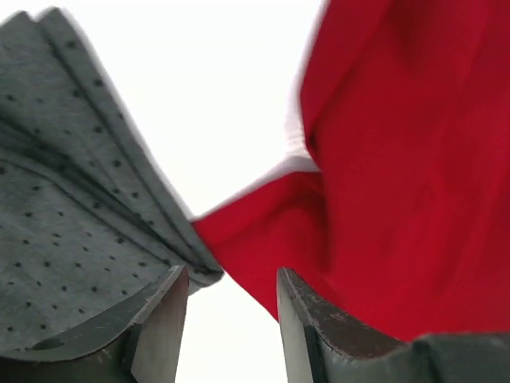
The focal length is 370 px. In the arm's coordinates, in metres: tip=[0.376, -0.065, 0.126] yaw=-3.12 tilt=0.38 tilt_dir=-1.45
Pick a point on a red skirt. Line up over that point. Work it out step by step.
Red skirt: pixel (413, 190)
Going straight down, the gripper lands at: (241, 176)
Error right in the image ≈ 0.112 m
Error up in the image ≈ -0.006 m
Image right, in the arm's axes = (cos(yaw), sin(yaw)) = (cos(-3.12), sin(-3.12)) = (-1.000, -0.022)
Image up, in the arm's axes = (-sin(yaw), cos(yaw)) = (0.022, -1.000)
Move = error right × image right + error up × image up = 0.112 × (-1.000, -0.022) + (-0.006) × (0.022, -1.000) = (-0.112, 0.004) m
Target = tip + move = (0.376, -0.065) + (-0.112, 0.004) = (0.264, -0.061) m
Distance to move = √((-0.112)² + 0.004²) = 0.112 m
Lined up before the move (within 0.02 m)? 0.112 ≥ 0.02, so no
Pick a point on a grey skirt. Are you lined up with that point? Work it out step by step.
Grey skirt: pixel (26, 237)
Going straight down, the gripper lands at: (241, 176)
Error right in the image ≈ -0.138 m
Error up in the image ≈ -0.029 m
Image right, in the arm's axes = (cos(yaw), sin(yaw)) = (cos(-3.12), sin(-3.12)) = (-1.000, -0.022)
Image up, in the arm's axes = (-sin(yaw), cos(yaw)) = (0.022, -1.000)
Move = error right × image right + error up × image up = -0.138 × (-1.000, -0.022) + (-0.029) × (0.022, -1.000) = (0.137, 0.032) m
Target = tip + move = (0.376, -0.065) + (0.137, 0.032) = (0.513, -0.033) m
Distance to move = √(0.137² + 0.032²) = 0.141 m
Lined up (within 0.02 m)? 0.141 ≥ 0.02, so no
